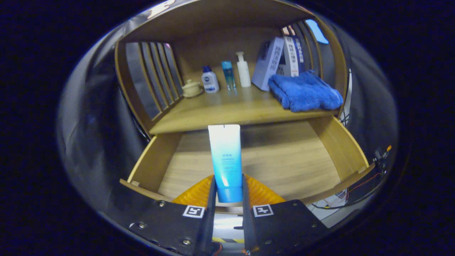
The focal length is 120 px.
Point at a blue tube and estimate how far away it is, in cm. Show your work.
Location: (225, 160)
Opposite edges: (212, 167), (242, 165)
Size in the image = √((242 - 212)² + (167 - 165)²) = 30 px
Actual size ≈ 3.4 cm
Depth = focal length × actual size / size in the image = 120 × 3.4 / 30 = 13.6 cm
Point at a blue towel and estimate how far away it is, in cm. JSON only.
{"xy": [304, 92], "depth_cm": 20.1}
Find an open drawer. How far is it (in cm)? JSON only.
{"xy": [284, 160], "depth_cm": 26.8}
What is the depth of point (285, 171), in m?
0.240
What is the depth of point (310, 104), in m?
0.204
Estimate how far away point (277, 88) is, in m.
0.271
